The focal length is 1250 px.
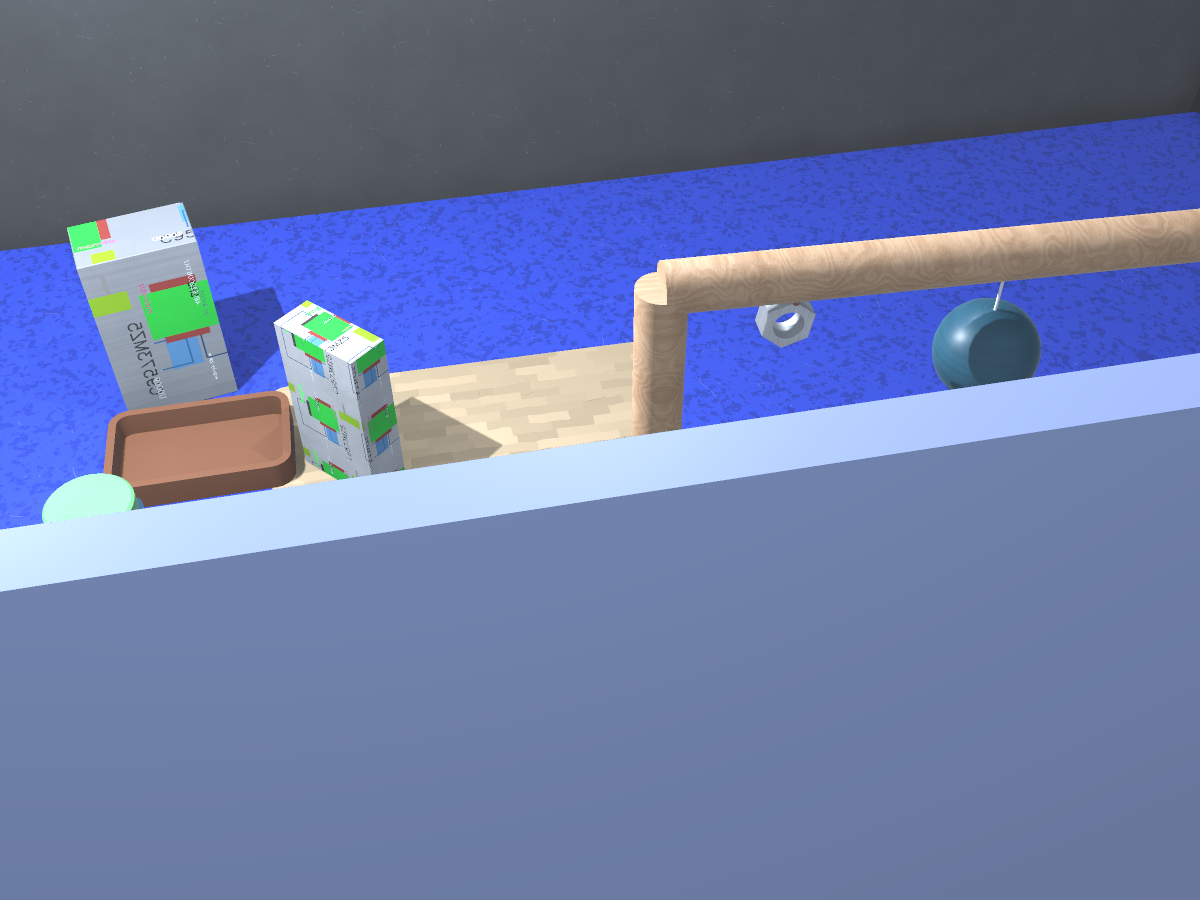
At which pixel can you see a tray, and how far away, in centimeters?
(203, 447), 112.3 centimeters

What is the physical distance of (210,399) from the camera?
1.136 metres

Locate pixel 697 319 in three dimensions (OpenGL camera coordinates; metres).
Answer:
(0.099, 0.132, -1.259)

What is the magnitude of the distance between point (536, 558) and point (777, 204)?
1.158 meters

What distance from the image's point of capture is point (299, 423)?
1078 mm

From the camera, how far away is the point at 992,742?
42.8 centimetres

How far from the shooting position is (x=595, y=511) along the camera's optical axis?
306 millimetres

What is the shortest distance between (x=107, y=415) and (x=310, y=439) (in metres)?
0.222

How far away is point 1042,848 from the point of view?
1.627 ft

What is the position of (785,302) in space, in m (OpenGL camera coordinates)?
(0.092, 0.073, -0.618)

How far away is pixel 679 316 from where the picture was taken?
612mm

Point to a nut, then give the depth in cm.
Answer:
(788,328), 65.3 cm

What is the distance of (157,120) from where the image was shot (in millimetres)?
1302

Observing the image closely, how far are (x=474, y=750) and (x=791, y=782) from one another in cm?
11.6

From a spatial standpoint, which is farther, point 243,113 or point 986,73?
point 986,73

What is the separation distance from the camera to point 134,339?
110.1cm

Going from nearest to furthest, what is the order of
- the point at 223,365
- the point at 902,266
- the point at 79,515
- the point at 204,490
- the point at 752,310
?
1. the point at 902,266
2. the point at 79,515
3. the point at 204,490
4. the point at 223,365
5. the point at 752,310

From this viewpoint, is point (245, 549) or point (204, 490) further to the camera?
point (204, 490)

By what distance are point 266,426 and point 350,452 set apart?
0.134m
